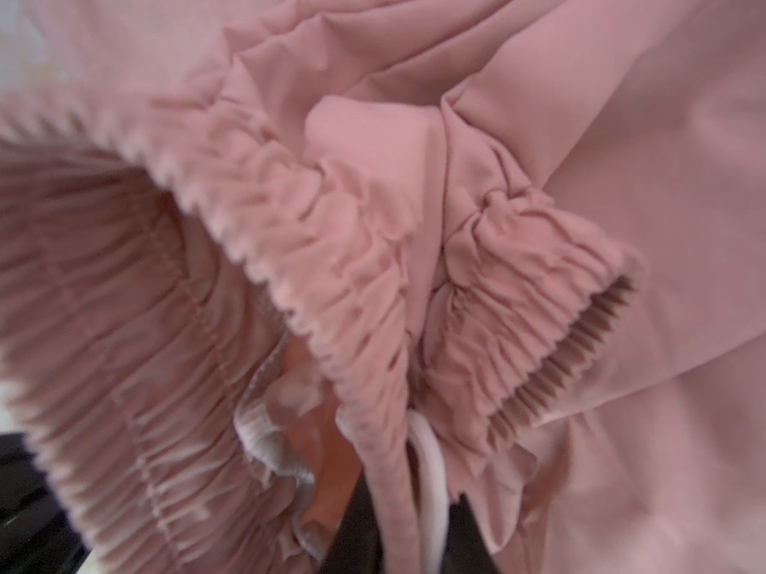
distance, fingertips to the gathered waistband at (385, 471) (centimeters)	3.0
